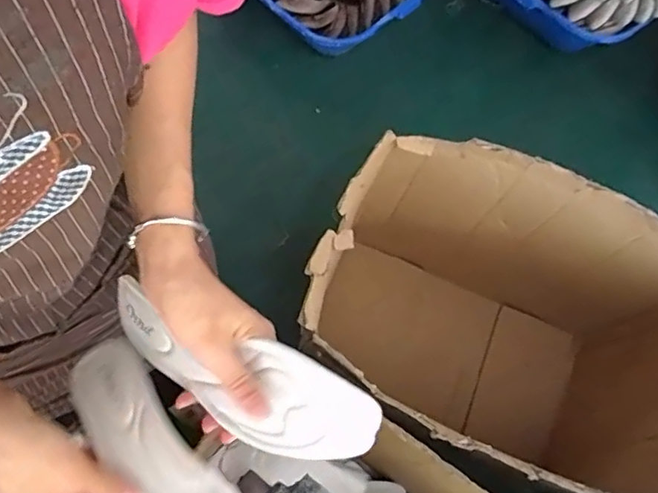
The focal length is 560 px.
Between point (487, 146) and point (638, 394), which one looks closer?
point (487, 146)

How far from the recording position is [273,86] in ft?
5.317

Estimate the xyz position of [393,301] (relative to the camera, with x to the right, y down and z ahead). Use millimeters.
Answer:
(152, 137, 1394)

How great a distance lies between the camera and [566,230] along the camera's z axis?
43.99 inches

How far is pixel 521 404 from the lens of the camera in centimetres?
128.3

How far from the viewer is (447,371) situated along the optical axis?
1348 millimetres

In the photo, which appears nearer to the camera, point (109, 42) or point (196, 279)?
point (109, 42)

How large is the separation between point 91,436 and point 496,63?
6.576ft

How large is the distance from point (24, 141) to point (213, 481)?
247 millimetres

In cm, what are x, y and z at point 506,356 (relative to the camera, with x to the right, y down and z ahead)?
(40.9, 26.0, 137.2)

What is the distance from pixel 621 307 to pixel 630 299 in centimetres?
3.2

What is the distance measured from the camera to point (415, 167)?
3.731ft

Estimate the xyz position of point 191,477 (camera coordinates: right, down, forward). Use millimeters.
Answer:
(-93, 156, 365)

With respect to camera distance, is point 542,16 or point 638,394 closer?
point 638,394

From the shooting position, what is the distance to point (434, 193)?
120.2cm

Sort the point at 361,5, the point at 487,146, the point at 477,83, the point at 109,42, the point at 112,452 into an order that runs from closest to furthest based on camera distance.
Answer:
the point at 109,42, the point at 112,452, the point at 487,146, the point at 361,5, the point at 477,83

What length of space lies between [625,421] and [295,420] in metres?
0.971

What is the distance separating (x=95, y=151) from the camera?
278 mm

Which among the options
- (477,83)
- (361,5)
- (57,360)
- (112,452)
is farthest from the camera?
(477,83)

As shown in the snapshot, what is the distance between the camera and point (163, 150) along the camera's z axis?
35.0 centimetres

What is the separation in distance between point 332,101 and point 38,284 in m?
1.387

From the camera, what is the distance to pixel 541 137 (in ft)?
6.713

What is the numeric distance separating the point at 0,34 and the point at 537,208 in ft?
3.402
